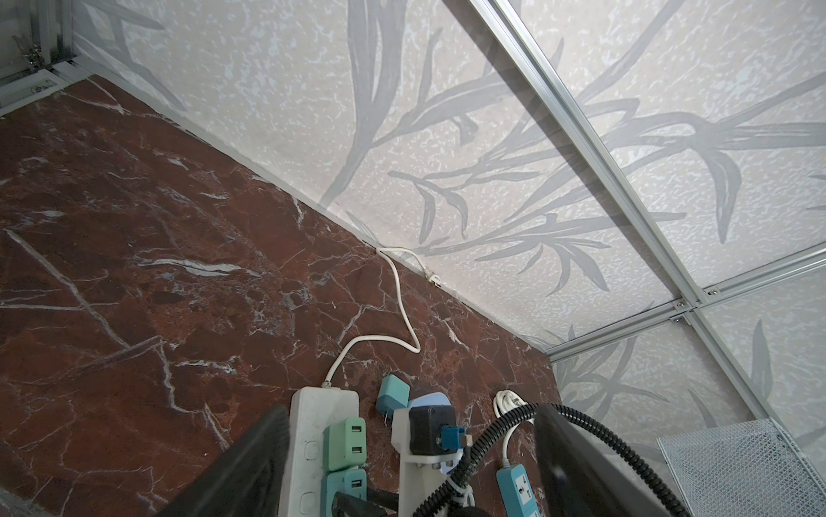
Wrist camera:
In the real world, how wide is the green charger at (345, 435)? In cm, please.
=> 4.3
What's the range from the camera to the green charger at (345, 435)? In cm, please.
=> 29.6
